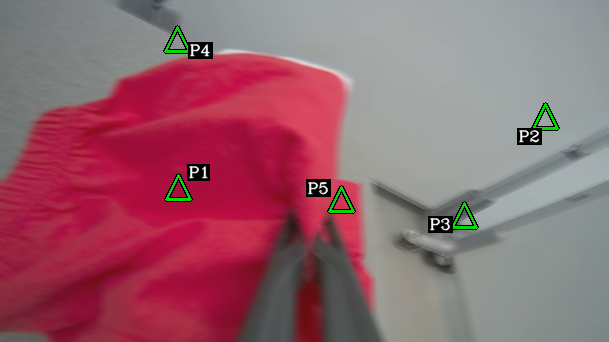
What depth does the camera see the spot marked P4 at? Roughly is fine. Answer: 0.32 m
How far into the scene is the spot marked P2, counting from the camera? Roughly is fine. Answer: 0.55 m
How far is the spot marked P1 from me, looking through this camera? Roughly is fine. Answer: 0.12 m
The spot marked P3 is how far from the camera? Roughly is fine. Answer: 0.80 m
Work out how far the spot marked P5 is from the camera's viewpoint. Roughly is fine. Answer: 0.25 m
